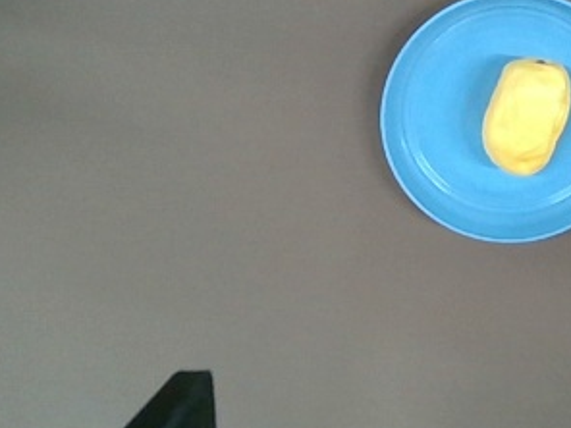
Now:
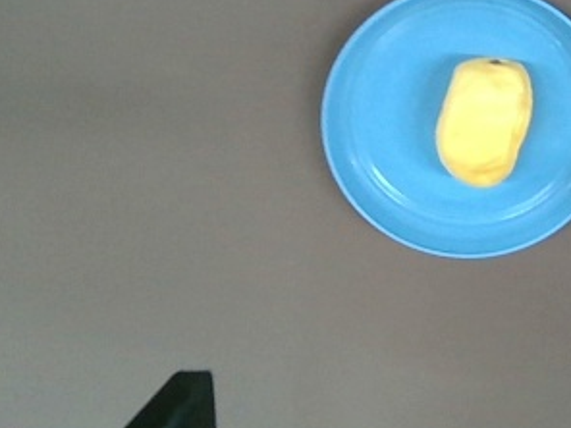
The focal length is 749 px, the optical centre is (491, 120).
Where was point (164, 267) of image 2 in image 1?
[218, 238]
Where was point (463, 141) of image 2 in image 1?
[509, 130]
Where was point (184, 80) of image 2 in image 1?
[257, 63]
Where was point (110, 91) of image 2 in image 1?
[189, 70]
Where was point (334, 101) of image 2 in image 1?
[393, 89]
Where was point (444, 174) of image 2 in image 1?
[486, 163]
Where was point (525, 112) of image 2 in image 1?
[565, 109]
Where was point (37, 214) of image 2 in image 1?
[106, 181]
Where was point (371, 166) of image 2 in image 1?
[420, 153]
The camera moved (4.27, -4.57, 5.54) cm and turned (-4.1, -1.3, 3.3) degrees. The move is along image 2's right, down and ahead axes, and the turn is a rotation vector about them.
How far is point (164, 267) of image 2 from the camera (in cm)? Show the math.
Match in image 1: (218, 238)
Lens distortion: small
Without the rotation = (218, 238) rotated by (4.1, 1.3, -3.3) degrees = (245, 198)
Disparity in x = 245 − 164 = 81 px
Pixels from centre = 245 − 491 = -246 px
Depth = (focal length × move right − pixels from centre × move ahead) ÷ disparity = (749 × 4.27 − (-246) × 5.54) ÷ 81 = (3198.23 − (-1362.84)) ÷ 81 = 4561.07 ÷ 81 = 56.3 cm
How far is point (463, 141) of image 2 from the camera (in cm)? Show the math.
Match in image 1: (509, 130)
Lens distortion: small
Without the rotation = (509, 130) rotated by (4.1, 1.3, -3.3) degrees = (525, 75)
Disparity in y = 75 − 141 = -66 px
Pixels from centre = 75 − 120 = -45 px
Depth = (focal length × move down − pixels from centre × move ahead) ÷ disparity = (749 × (-4.57) − (-45) × 5.54) ÷ (-66) = (-3422.93 − (-249.3)) ÷ (-66) = -3173.63 ÷ (-66) = 48.1 cm
